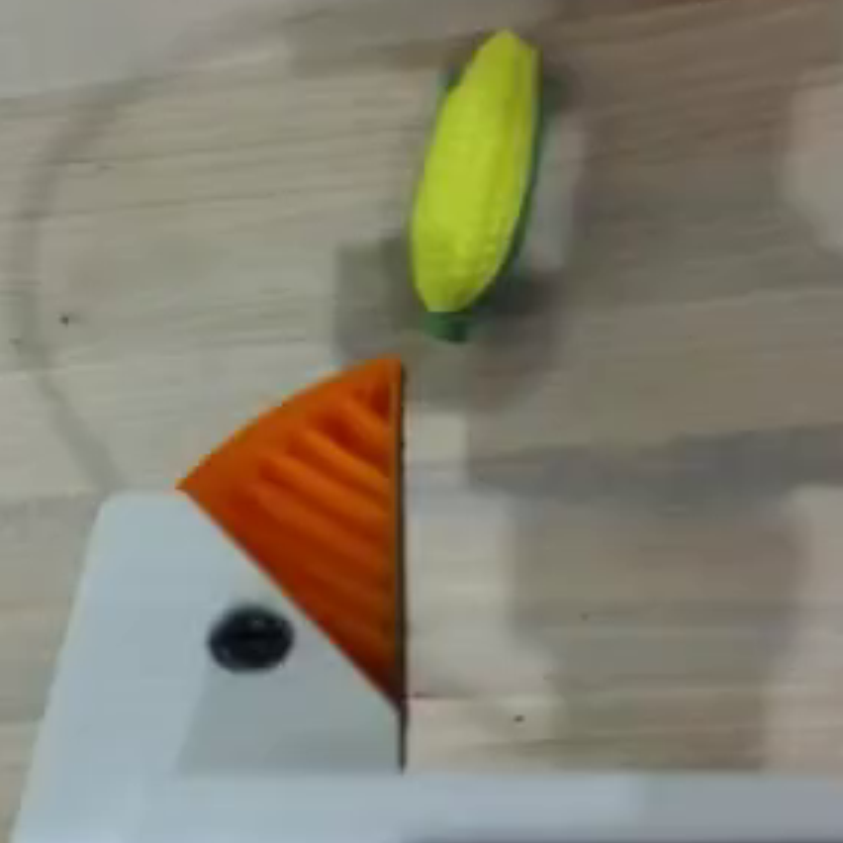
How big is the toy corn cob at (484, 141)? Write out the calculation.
Actual span: about 9.0 cm
Endpoints: (445, 336), (507, 30)
Span in pixels = sqrt((507 - 445)^2 + (336 - 30)^2) = 312 px
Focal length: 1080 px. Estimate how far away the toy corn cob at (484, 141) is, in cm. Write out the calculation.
Depth = focal length * actual span / span in pixels = 1080 * 9.0 / 312 = 31.2 cm
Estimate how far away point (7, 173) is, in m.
0.371
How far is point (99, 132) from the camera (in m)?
0.365
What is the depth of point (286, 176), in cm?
36.2
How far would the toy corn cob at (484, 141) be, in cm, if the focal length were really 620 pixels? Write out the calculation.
Depth = focal length * actual span / span in pixels = 620 * 9.0 / 312 = 17.9 cm
